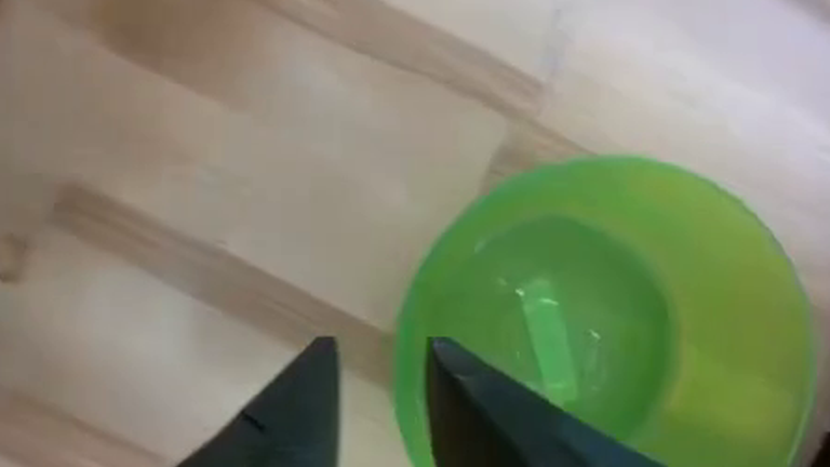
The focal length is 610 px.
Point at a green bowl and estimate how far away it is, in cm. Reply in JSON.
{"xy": [611, 330], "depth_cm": 21.0}
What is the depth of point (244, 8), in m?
0.20
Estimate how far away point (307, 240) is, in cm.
20.9
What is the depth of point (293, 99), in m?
0.20
